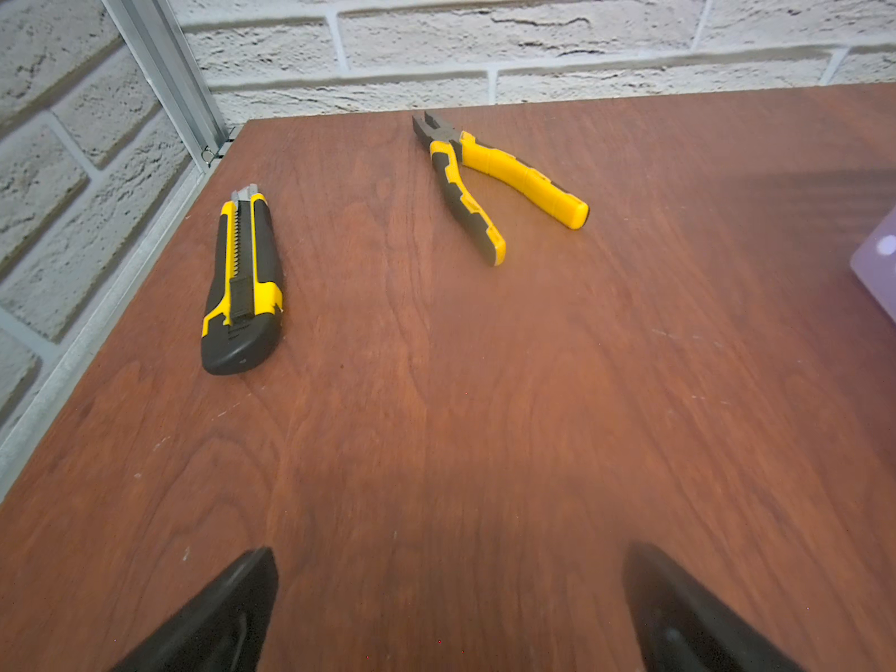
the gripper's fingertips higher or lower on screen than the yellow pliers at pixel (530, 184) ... lower
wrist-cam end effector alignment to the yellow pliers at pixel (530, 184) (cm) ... 5 to the right; 6 up
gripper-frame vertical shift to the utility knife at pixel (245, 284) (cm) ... 2 up
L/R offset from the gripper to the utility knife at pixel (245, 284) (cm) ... 12 to the left
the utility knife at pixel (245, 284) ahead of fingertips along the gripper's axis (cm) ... 14
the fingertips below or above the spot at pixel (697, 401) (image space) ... below
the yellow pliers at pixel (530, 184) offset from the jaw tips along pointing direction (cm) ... 21
